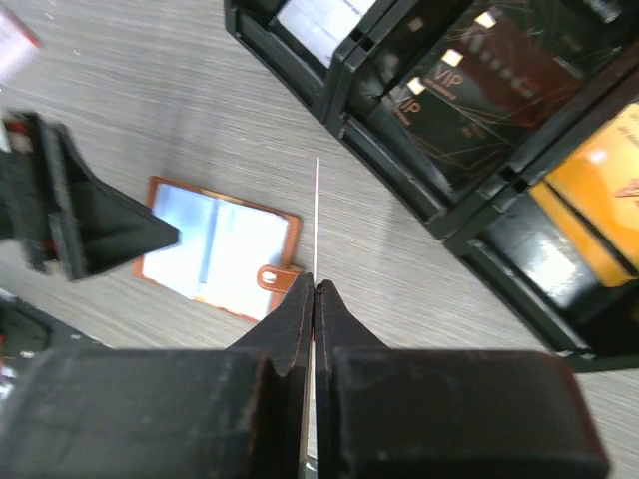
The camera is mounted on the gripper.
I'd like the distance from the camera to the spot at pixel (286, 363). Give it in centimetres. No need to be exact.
Roughly 7 centimetres from the viewpoint.
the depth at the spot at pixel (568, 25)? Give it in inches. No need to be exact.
Roughly 10 inches from the viewpoint.
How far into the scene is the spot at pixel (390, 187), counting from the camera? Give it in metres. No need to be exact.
Roughly 0.28 metres from the viewpoint.
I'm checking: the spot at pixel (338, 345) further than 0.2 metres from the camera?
nope
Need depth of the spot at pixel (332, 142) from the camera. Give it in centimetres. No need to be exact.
Somewhere near 32 centimetres.
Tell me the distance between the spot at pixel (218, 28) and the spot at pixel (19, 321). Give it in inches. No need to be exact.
Approximately 15 inches.
